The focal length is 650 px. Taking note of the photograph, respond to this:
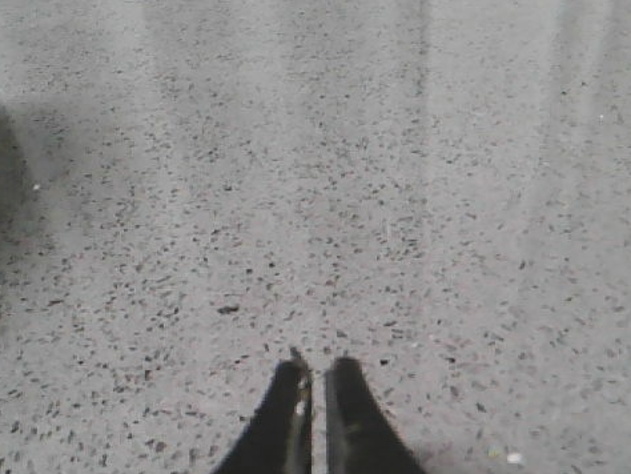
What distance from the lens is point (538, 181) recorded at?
23.3 cm

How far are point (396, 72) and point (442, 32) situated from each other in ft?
0.18

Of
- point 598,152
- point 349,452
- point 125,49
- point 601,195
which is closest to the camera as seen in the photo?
point 349,452

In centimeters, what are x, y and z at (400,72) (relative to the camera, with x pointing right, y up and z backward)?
(4.1, 8.0, -31.6)

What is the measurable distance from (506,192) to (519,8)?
188mm

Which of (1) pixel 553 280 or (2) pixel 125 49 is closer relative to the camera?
(1) pixel 553 280

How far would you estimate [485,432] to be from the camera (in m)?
0.15

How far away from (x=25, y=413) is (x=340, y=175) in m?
0.13

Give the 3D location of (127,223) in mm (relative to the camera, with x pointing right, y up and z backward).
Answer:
(-67, 5, -232)

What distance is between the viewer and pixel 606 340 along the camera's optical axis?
17.3cm

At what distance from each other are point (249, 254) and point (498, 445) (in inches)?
3.85

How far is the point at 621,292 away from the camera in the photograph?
0.612 feet

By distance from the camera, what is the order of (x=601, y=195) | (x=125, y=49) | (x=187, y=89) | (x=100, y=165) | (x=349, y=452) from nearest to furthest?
1. (x=349, y=452)
2. (x=601, y=195)
3. (x=100, y=165)
4. (x=187, y=89)
5. (x=125, y=49)

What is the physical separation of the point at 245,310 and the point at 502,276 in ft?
0.25

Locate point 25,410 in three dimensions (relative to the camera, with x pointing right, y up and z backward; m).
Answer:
(-0.074, -0.045, -0.169)

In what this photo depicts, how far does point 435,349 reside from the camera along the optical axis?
0.17 meters

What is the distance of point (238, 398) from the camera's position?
16.6cm

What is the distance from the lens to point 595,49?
12.54 inches

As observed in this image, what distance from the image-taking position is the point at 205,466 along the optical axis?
152 millimetres

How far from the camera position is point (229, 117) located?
29.2 centimetres

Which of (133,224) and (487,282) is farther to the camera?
(133,224)

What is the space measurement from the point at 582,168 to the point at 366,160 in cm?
7.8

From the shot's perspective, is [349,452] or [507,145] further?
[507,145]
